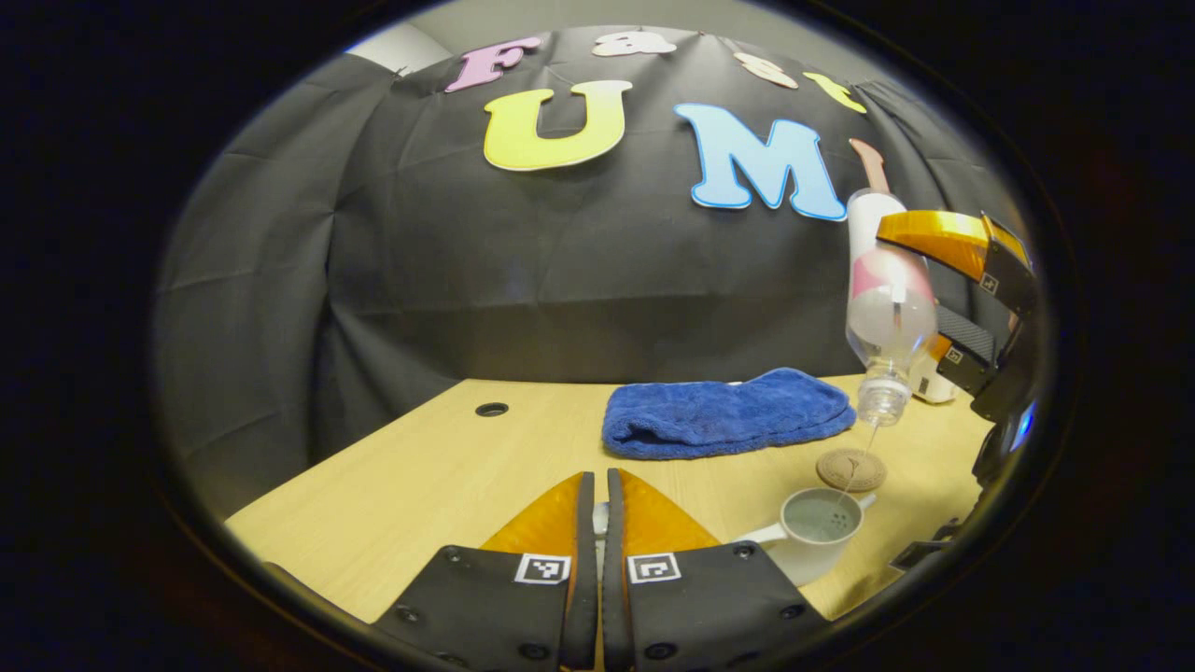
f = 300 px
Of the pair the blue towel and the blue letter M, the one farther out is the blue letter M.
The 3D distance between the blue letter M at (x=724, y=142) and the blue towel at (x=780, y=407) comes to 0.61 m.
